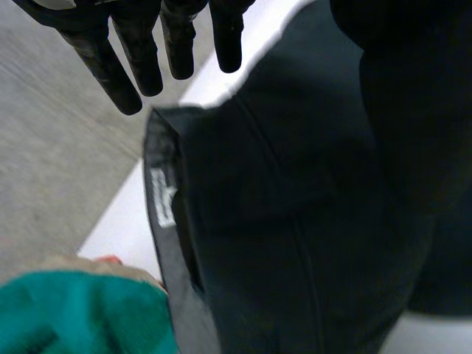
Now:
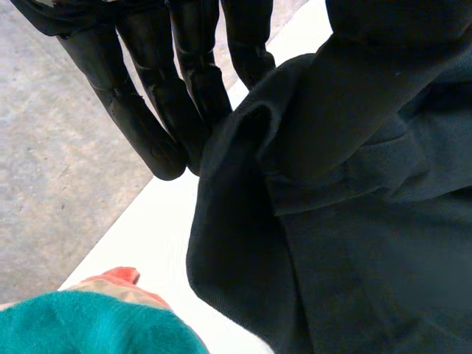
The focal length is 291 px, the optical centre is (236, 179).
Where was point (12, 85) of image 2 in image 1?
out of view
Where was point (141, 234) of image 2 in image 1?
[121, 230]
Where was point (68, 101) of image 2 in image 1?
[26, 108]
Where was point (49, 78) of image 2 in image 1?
[3, 88]
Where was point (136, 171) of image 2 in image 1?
[109, 173]
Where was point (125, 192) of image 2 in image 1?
[100, 195]
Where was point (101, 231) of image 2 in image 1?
[81, 238]
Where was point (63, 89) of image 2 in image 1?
[19, 97]
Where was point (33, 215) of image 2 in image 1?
[6, 230]
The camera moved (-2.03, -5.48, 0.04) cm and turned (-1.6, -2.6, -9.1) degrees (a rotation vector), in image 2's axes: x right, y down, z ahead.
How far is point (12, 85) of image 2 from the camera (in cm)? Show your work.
In image 1: out of view, so can't triangulate
Depth ≈ 48.5 cm
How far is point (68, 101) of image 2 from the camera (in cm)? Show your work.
In image 1: (26, 108)
Lens distortion: small
Without the rotation = (26, 108) rotated by (1.6, 2.6, 9.1) degrees = (58, 71)
Parallax in y = 71 - 101 = -30 px
Pixels from centre = 71 - 179 = -108 px
Depth = (focal length · move down - pixels from centre · move ahead) / parallax = (291 · (-5.48) - (-108) · 0.04) / (-30) = (-1594.68 - (-4.32)) / (-30) = -1590.36 / (-30) = 53.0 cm
